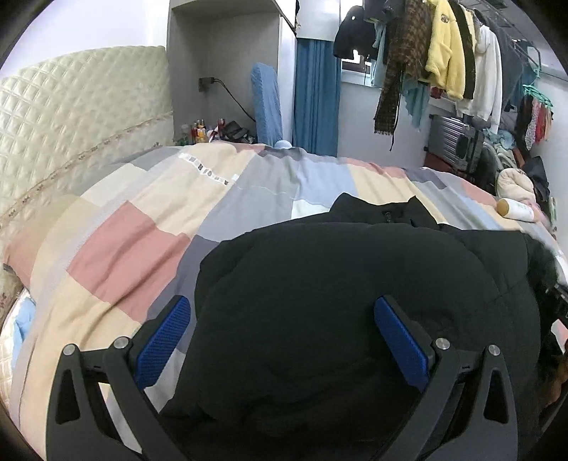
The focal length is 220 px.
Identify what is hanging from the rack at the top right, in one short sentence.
Clothes in various colours are hanging there.
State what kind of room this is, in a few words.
A bedroom
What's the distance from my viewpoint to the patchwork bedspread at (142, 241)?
0.323 meters.
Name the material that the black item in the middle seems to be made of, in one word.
Fabric
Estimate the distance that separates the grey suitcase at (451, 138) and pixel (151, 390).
2.156 meters.
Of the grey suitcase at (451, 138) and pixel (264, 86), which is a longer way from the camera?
The grey suitcase at (451, 138).
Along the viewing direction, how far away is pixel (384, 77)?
0.969 meters.
